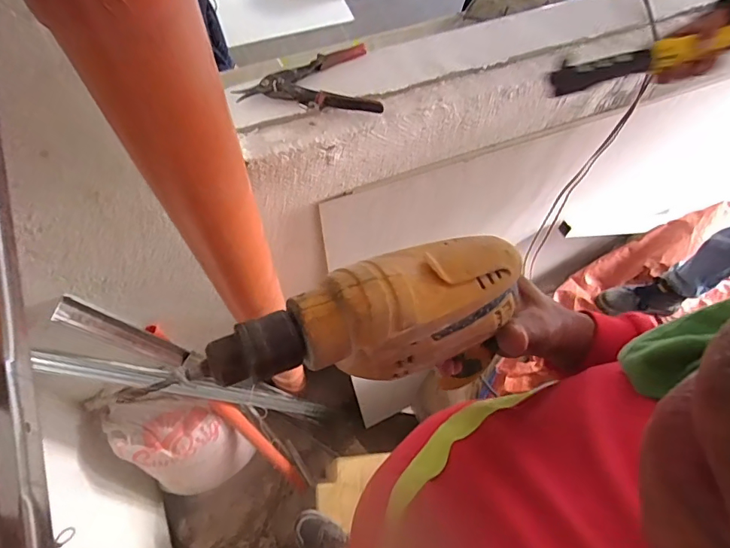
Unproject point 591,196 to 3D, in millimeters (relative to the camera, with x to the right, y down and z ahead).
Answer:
(653, -222, 1317)

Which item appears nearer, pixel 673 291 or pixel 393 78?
pixel 393 78

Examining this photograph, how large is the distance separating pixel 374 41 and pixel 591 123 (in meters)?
0.754

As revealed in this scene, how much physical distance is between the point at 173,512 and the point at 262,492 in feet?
1.047

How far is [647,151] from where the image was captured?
1.210 metres

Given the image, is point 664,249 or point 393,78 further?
point 664,249

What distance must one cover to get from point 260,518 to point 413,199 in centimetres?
136.5

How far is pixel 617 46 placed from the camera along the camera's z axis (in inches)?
33.12

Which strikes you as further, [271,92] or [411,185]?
[411,185]

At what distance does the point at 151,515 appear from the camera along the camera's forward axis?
1551mm

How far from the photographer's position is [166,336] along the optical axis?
1003mm

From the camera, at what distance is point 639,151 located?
119.7cm

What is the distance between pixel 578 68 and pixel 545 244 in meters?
0.808

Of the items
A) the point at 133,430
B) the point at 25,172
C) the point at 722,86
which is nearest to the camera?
the point at 25,172

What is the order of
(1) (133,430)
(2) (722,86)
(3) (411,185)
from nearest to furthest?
(3) (411,185), (2) (722,86), (1) (133,430)

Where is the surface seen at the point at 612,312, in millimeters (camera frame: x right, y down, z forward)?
(767, 118, 1416)

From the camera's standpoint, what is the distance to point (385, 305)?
9.40 inches

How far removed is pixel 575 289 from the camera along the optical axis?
58.04 inches

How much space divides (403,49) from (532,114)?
0.939 ft

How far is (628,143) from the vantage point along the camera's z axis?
1.131 meters

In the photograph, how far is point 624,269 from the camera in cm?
150.8

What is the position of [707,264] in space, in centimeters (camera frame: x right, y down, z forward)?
(92.8, -2.6, 124.2)

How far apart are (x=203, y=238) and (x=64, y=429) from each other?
1.019 metres
